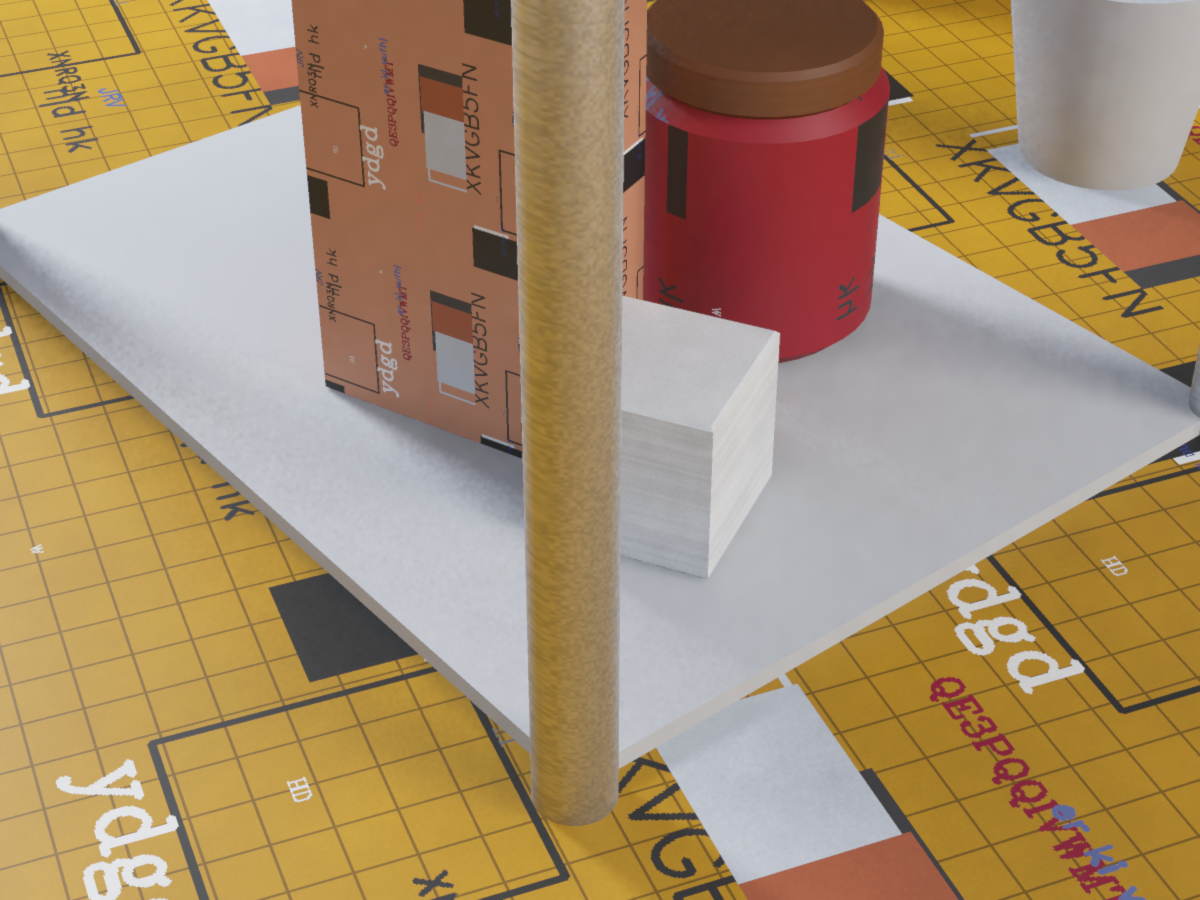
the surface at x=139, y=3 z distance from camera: 35.9in.
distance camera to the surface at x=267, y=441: 25.8in.
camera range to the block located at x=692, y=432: 22.6in.
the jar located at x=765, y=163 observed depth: 25.1in.
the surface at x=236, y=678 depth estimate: 22.8in.
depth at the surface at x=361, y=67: 23.6in.
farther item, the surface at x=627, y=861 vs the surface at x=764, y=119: The surface at x=764, y=119.
